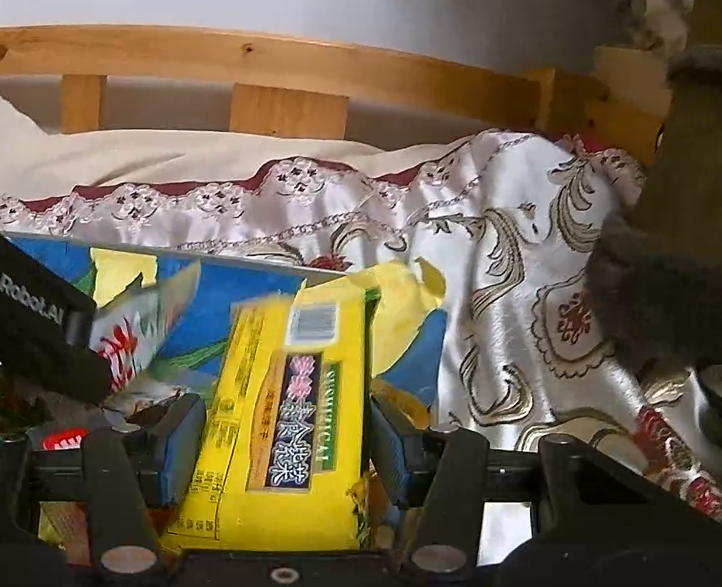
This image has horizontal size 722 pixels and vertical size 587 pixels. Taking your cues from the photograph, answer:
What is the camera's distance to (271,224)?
0.396m

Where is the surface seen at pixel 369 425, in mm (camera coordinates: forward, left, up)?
(127, -3, -32)

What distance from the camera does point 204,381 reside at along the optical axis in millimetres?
265

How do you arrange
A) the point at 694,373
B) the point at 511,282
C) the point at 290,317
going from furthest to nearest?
the point at 511,282
the point at 694,373
the point at 290,317

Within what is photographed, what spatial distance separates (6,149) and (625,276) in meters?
0.524

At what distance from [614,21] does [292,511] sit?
573 mm

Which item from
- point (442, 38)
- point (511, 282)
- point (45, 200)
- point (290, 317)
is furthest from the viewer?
point (442, 38)

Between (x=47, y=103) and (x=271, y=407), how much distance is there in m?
0.511

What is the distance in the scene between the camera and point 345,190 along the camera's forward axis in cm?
40.9

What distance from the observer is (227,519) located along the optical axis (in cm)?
10.3

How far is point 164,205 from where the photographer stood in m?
0.399

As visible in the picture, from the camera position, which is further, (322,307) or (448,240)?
(448,240)

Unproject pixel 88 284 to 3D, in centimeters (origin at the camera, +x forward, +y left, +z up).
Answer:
(32.2, 18.1, 0.5)

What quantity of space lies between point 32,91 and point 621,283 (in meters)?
0.563

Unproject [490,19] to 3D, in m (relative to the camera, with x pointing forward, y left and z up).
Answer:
(0.541, -0.159, 0.311)

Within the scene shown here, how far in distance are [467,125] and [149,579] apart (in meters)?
0.545

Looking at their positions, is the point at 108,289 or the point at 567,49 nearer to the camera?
the point at 108,289

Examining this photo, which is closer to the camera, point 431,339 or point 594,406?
point 594,406

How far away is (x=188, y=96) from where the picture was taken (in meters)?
0.493

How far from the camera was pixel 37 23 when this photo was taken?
1.564 ft

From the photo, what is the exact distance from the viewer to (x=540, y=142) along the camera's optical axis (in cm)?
37.5

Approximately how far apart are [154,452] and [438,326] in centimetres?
18.7

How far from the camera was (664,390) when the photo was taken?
0.668ft
